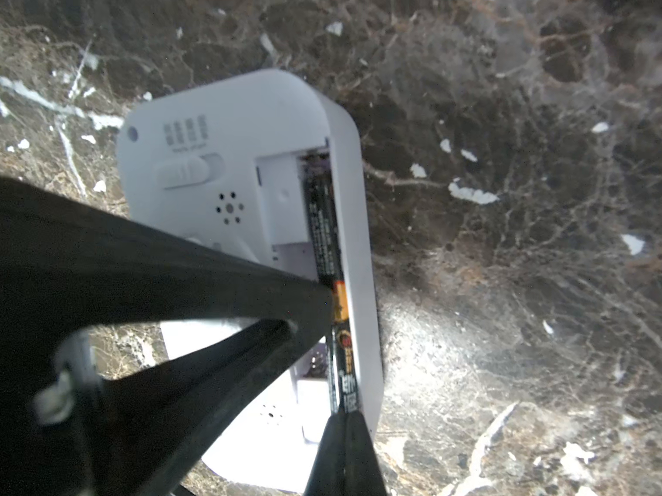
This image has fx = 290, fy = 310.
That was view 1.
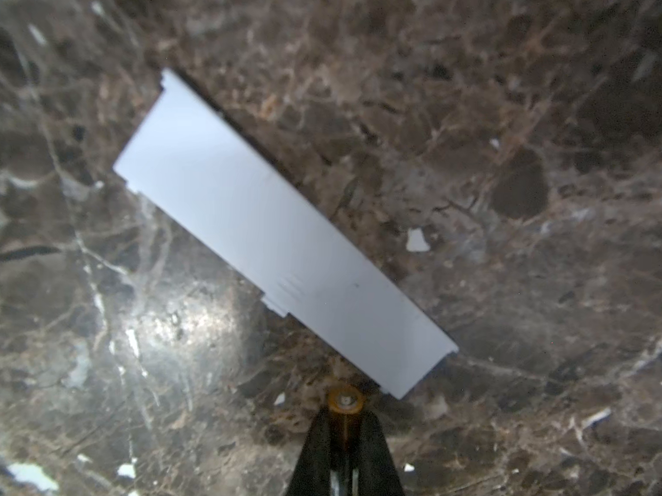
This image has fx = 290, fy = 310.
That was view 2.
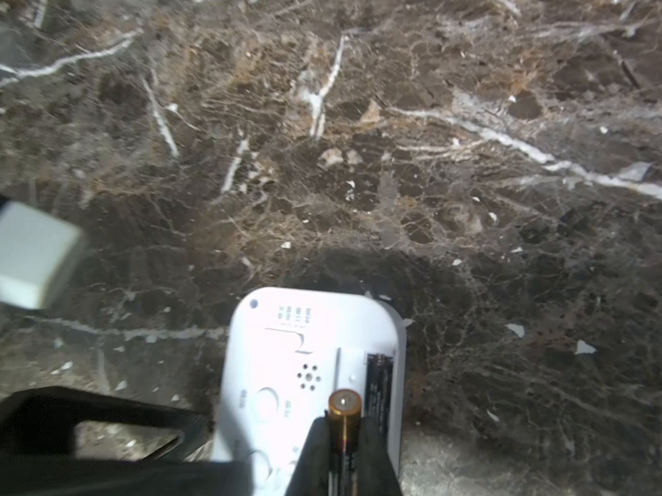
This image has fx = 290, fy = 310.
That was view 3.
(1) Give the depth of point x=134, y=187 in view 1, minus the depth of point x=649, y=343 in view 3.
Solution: -0.9 inches.
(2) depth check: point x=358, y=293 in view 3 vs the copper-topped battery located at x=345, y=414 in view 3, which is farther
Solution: Point x=358, y=293 in view 3.
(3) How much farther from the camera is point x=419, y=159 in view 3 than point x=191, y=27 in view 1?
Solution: 1.5 inches.
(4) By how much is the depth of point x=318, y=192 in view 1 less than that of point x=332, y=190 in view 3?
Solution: 3.8 inches.
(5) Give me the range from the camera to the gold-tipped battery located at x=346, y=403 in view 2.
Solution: About 3.4 inches.
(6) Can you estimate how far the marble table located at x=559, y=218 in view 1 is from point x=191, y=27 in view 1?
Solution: About 6.6 inches.
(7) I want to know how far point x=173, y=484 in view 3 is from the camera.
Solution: About 3.7 inches.
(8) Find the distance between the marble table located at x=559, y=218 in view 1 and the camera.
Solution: About 4.2 inches.
